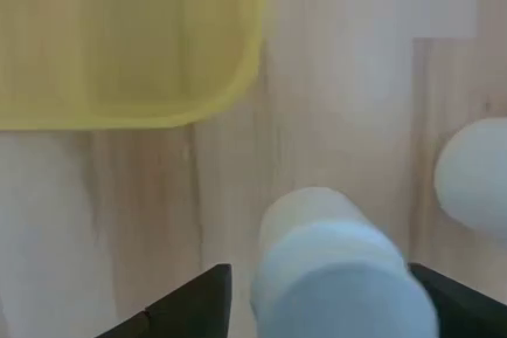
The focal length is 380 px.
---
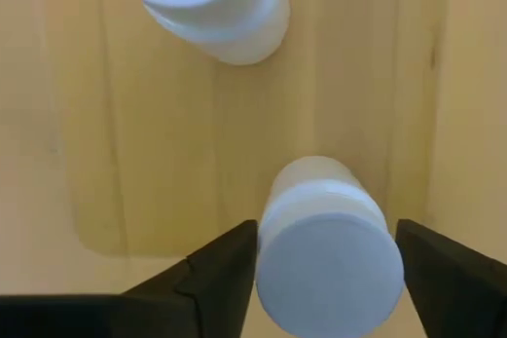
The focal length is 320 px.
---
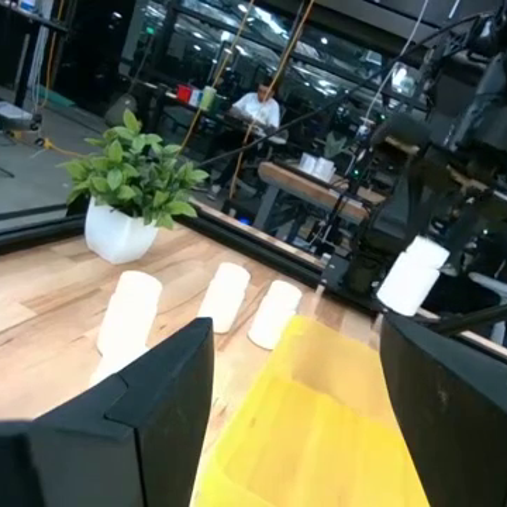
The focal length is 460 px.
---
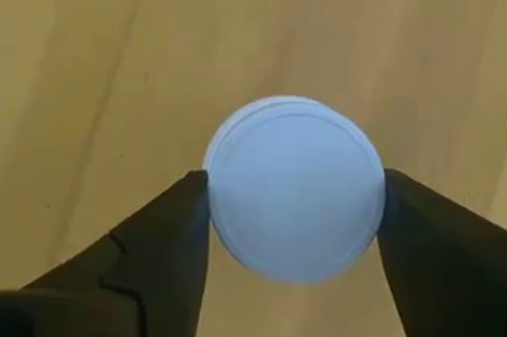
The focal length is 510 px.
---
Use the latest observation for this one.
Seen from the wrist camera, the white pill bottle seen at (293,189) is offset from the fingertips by 0.1 centimeters left.
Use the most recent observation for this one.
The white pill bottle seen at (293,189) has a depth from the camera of 10.1 centimeters.
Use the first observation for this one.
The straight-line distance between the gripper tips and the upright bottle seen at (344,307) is 3.5 centimeters.
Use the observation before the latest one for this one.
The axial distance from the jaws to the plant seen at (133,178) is 41.6 centimeters.
